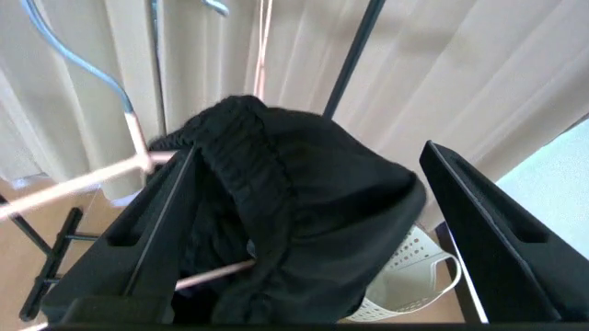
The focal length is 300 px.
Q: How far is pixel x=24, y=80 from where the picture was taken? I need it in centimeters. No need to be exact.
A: ~78 cm
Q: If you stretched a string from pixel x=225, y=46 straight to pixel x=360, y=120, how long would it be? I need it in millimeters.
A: ~508 mm
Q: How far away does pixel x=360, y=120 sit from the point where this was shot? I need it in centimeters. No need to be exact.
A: ~104 cm
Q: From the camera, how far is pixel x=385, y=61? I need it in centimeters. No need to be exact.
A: ~81 cm
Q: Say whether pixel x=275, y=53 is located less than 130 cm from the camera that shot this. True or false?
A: True
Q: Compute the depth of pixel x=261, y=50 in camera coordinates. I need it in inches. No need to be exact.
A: ~31 in
